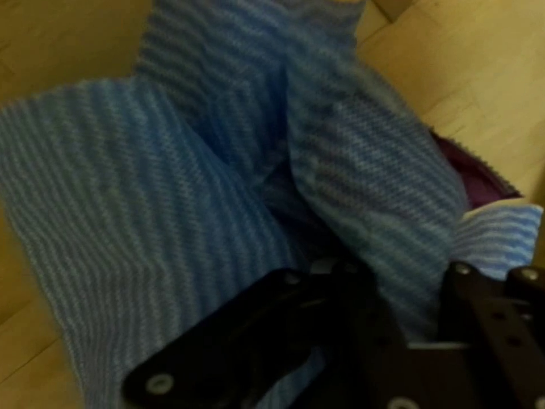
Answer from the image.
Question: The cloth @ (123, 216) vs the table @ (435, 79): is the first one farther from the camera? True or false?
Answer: false

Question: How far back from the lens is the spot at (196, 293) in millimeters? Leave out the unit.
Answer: 139

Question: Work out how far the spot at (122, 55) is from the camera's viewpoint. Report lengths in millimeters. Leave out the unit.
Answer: 165

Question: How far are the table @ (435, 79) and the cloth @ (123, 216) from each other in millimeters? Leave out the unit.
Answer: 154

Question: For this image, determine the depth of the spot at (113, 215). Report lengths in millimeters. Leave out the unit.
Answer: 143

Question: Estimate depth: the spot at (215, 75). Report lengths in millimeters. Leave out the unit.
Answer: 147

